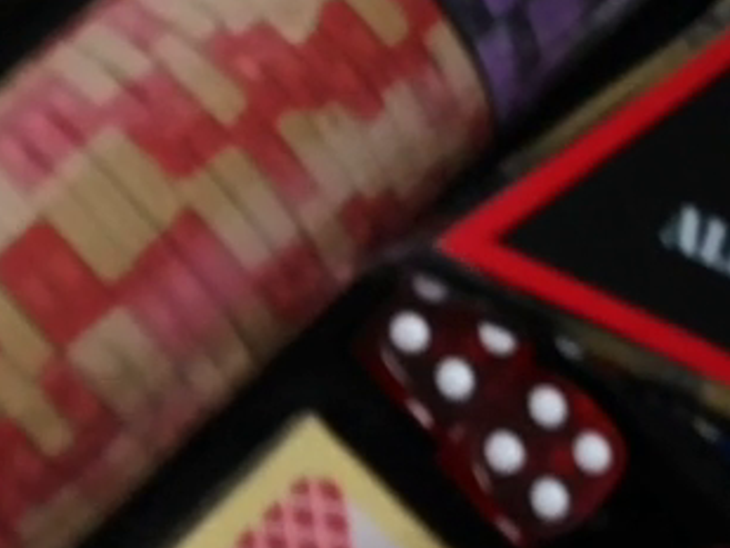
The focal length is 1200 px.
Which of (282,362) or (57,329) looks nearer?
(57,329)

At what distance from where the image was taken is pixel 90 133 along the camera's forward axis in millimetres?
104

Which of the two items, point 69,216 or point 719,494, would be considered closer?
point 69,216

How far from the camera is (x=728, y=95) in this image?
0.123m

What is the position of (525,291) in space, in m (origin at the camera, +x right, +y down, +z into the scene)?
(0.016, 0.002, 0.117)

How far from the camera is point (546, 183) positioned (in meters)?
0.119

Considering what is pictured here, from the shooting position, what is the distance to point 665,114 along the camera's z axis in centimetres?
12.2

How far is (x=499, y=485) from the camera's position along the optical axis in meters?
0.126

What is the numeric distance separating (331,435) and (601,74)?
49 millimetres

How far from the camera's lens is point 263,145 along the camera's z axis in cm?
10.7

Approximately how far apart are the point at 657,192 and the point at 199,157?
47mm

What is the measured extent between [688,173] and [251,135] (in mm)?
45

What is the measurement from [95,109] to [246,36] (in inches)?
0.60

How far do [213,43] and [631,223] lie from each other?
45mm

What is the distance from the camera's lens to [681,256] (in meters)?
0.119

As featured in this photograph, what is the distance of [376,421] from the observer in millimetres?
126

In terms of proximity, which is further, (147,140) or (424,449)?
(424,449)

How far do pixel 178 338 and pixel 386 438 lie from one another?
0.031 meters

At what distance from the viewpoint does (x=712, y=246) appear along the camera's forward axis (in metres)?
0.120

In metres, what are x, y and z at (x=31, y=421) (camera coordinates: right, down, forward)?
(-0.028, 0.013, 0.100)

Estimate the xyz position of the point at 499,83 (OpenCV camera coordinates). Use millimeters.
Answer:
(13, -19, 119)
